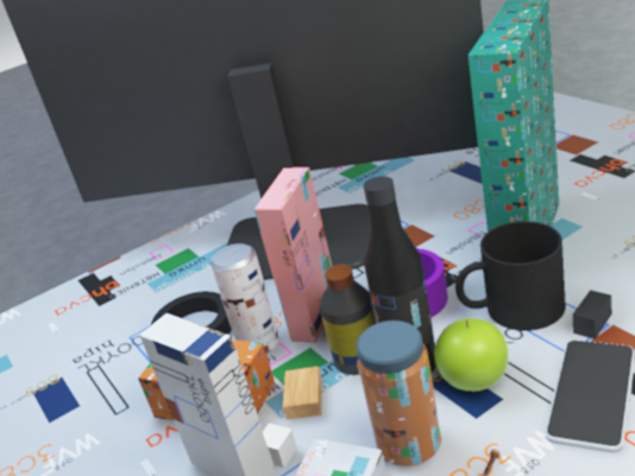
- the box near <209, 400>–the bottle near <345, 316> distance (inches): 7.4
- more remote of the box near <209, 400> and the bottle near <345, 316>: bottle
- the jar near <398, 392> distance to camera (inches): 27.2
